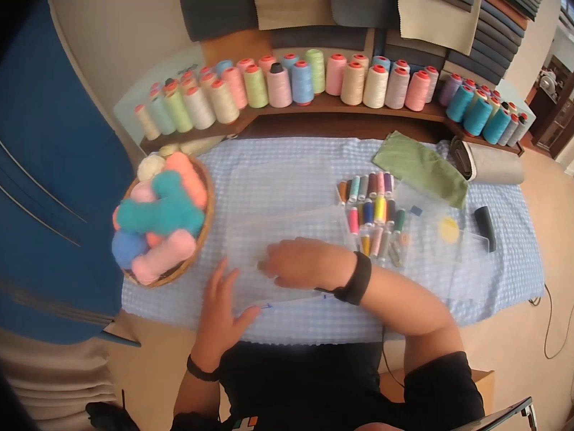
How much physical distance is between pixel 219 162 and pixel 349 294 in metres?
0.459

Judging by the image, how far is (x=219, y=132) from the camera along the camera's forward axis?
1.619 feet

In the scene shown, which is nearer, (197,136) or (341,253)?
(341,253)

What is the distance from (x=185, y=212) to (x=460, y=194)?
0.570 meters

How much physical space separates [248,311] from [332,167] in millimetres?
363

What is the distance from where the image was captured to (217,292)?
0.348m

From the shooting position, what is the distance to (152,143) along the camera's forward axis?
1.693 feet

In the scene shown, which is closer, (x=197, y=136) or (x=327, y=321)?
(x=327, y=321)

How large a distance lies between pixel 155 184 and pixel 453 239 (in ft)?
2.095

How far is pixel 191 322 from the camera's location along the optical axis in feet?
1.254

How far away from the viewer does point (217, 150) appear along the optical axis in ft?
1.868

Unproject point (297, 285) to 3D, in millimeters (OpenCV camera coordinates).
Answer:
(14, 97, 298)

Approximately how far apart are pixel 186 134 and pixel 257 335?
499 mm

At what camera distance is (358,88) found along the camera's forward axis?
431 millimetres

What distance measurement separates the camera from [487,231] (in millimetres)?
367

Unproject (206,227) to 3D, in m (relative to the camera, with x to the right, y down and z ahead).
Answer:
(-0.149, 0.023, 0.393)

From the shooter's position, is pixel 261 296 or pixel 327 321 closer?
pixel 327 321

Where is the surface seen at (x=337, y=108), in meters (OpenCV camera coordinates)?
(0.119, -0.263, 0.488)

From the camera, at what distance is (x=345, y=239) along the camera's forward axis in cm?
42.8

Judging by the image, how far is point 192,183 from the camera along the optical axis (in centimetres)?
42.2

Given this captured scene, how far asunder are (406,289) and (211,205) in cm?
36.7
